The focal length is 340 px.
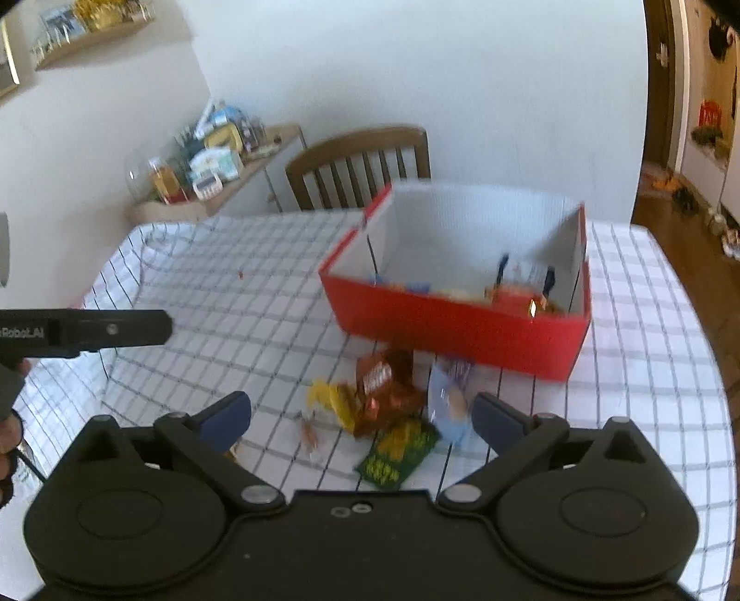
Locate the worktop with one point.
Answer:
(222,296)

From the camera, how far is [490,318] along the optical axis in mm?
293

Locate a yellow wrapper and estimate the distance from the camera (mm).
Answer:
(330, 400), 340 mm

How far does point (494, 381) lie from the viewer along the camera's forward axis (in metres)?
0.349

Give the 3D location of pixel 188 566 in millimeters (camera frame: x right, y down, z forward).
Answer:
(-26, 37, 35)

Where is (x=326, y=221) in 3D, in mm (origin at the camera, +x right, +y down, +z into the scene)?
(-74, -183, 657)

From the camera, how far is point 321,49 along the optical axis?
0.910m

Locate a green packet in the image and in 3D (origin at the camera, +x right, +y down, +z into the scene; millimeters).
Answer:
(397, 455), at (32, 134, 307)

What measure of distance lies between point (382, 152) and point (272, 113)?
505 millimetres

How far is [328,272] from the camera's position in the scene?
38.0 centimetres

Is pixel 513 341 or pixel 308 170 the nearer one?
pixel 513 341

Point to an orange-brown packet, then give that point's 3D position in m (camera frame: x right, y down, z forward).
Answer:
(384, 393), at (0.020, 0.074, 0.320)

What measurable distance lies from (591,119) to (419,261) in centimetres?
94.5

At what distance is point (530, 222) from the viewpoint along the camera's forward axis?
1.380 ft

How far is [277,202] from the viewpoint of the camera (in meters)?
1.072

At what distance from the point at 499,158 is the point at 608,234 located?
739 mm

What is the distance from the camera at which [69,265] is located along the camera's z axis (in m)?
0.663

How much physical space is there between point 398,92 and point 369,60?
0.501 ft

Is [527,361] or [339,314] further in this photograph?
[339,314]

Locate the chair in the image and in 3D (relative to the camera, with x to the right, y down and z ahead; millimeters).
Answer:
[361,162], at (-8, -497, 1045)

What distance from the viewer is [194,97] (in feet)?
3.342

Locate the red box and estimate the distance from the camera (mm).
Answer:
[457, 333], 335 mm

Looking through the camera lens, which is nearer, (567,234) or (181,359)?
(567,234)
